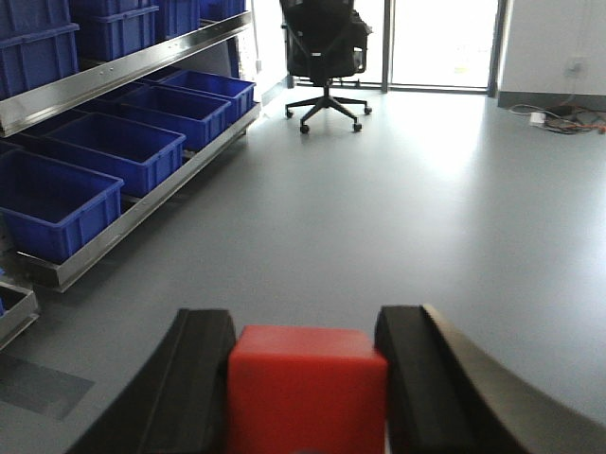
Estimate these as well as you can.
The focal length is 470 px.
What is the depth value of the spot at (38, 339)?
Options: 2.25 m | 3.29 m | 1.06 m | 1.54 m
1.54 m

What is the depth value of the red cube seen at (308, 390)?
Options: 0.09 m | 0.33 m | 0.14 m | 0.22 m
0.09 m

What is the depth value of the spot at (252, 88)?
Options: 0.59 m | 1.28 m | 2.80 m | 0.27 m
2.80 m

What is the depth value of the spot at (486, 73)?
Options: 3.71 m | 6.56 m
3.71 m

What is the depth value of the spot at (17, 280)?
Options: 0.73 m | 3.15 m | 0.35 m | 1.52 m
1.52 m

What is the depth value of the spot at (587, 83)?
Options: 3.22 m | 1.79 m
3.22 m

